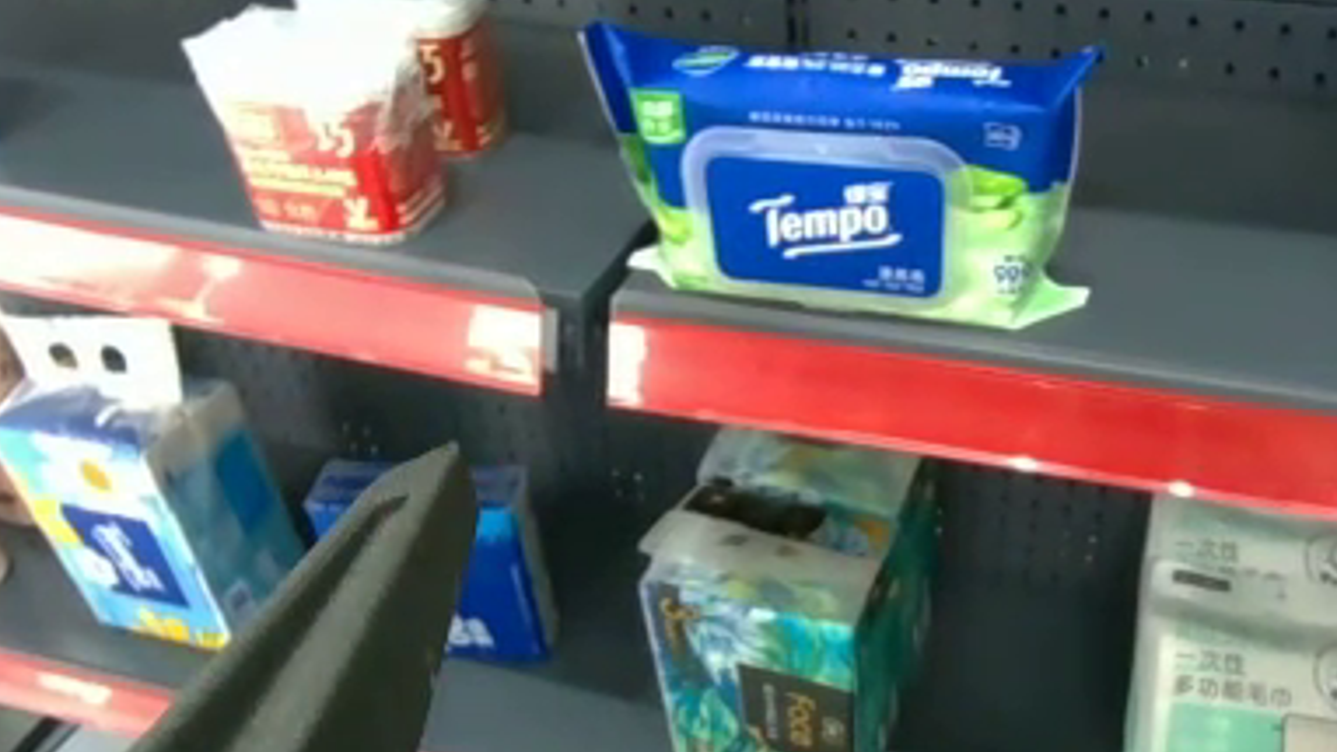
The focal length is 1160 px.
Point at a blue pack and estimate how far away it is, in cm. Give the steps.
Position in the image: (852, 180)
Edges: (628, 167), (1068, 189)
Size in pixels = sqrt((1068 - 628)^2 + (189 - 167)^2) = 441 px
True size: about 17.6 cm
Depth = focal length * true size / size in pixels = 1160 * 17.6 / 441 = 46.3 cm
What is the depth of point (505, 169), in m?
0.567
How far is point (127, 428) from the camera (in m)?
0.714
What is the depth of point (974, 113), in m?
0.416
